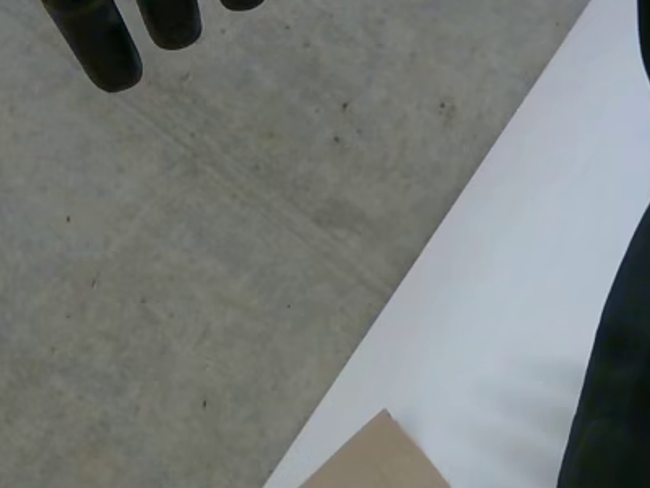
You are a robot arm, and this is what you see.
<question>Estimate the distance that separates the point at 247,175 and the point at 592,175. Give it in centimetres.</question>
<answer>35.7</answer>
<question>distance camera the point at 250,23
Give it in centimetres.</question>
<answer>68.6</answer>
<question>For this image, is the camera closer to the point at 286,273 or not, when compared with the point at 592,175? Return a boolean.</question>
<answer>False</answer>
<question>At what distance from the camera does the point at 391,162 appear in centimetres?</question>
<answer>71.9</answer>
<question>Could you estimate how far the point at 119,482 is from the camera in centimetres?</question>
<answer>64.1</answer>
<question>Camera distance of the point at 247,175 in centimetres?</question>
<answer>68.1</answer>
